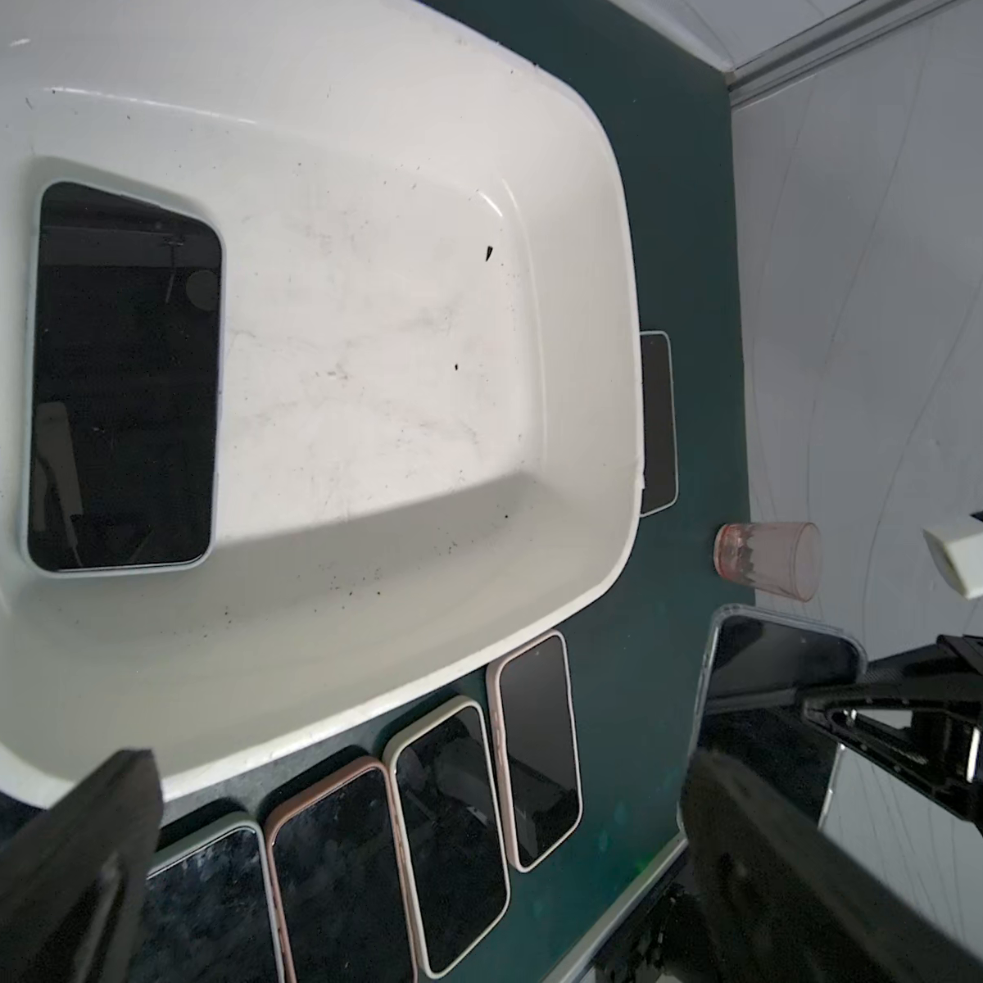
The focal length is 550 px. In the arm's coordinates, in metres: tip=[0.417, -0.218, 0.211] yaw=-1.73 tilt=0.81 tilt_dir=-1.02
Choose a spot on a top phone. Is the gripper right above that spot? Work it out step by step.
Top phone: at (123, 424)
Going straight down, the gripper lands at: (161, 607)
Offset right in the image ~ -0.017 m
Offset up in the image ~ 0.073 m
Image right, in the arm's axes = (cos(yaw), sin(yaw)) = (cos(-1.73), sin(-1.73)) = (-0.159, -0.987)
Image up, in the arm's axes = (-sin(yaw), cos(yaw)) = (0.987, -0.159)
Move = offset right * image right + offset up * image up = -0.017 * (-0.159, -0.987) + 0.073 * (0.987, -0.159) = (0.075, 0.005) m
New position = tip + move = (0.417, -0.218) + (0.075, 0.005) = (0.492, -0.213) m
Distance to move = sqrt(0.075**2 + 0.005**2) = 0.075 m
Lined up (within 0.02 m)? 0.075 >= 0.02, so no
